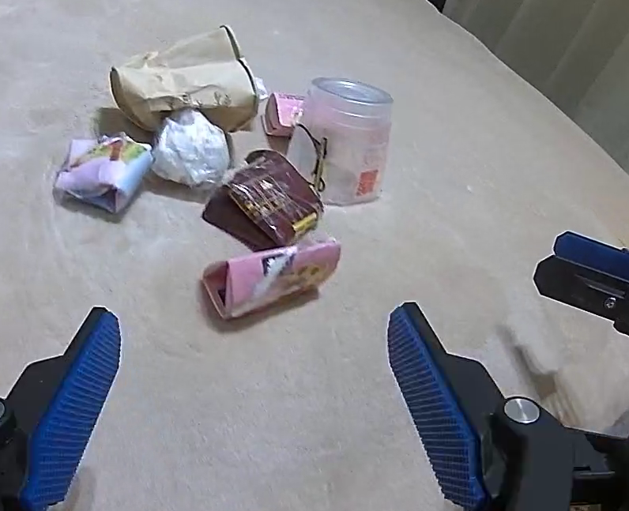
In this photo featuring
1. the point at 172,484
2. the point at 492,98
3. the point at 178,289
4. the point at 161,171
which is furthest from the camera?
the point at 492,98

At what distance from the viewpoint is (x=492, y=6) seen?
1771mm

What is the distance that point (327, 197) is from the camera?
0.327 m

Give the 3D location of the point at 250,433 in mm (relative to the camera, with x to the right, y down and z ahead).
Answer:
(-26, 80, 206)

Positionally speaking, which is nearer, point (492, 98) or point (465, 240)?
point (465, 240)

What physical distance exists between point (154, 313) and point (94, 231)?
0.056 metres

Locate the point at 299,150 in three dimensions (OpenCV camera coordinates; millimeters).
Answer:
(-9, -71, 325)

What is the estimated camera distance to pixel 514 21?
171.6cm

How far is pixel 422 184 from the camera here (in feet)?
1.328

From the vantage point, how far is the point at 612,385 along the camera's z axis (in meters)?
0.369

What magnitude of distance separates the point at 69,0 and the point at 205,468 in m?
0.425

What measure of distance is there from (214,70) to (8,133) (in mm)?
137

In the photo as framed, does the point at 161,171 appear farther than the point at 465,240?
No

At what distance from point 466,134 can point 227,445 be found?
1.502 ft

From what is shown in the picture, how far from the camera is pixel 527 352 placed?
1.064ft

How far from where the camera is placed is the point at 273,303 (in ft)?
0.820

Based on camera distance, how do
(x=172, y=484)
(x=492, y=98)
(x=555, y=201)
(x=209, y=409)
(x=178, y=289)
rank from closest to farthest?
(x=172, y=484)
(x=209, y=409)
(x=178, y=289)
(x=555, y=201)
(x=492, y=98)

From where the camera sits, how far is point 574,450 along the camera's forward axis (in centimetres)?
7.2

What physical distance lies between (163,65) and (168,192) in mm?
86

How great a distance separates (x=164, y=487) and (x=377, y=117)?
0.819 ft

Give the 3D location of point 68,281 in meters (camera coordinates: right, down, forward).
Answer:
(-0.112, 0.014, 0.203)

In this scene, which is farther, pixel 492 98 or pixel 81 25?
pixel 492 98

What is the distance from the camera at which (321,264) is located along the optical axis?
244 millimetres
